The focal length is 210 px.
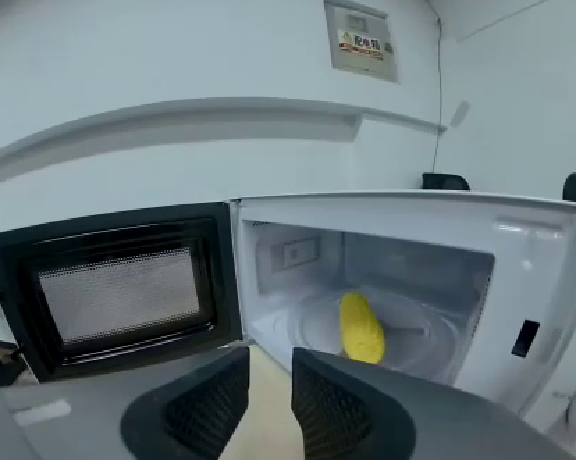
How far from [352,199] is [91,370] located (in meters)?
0.411

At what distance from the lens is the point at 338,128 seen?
1177 millimetres

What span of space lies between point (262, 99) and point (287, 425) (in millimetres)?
1143

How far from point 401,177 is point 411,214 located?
127.3 cm

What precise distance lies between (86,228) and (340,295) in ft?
1.470

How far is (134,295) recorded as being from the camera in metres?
0.243

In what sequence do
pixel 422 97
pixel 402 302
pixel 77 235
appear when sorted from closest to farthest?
pixel 77 235
pixel 402 302
pixel 422 97

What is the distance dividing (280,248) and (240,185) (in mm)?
790

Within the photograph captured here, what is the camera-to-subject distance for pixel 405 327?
296 millimetres

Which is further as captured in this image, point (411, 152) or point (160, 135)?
point (411, 152)

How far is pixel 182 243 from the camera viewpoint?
27.7cm

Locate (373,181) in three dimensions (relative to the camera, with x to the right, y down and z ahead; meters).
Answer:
(0.499, -0.288, 1.186)

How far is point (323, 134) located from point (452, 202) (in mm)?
1187

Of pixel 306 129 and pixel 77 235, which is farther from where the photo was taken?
pixel 306 129

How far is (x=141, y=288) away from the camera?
0.249 meters

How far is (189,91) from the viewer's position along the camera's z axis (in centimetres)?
82.8

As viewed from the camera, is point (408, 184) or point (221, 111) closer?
point (221, 111)

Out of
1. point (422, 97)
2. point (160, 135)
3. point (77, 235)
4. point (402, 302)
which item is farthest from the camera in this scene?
point (422, 97)

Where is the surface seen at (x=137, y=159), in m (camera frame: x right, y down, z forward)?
(-0.786, -0.391, 0.937)

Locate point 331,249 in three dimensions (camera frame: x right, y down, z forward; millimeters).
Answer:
(102, 44, 483)

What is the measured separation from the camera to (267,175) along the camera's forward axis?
1.123 m

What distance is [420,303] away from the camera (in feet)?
1.171

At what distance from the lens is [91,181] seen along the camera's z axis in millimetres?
879
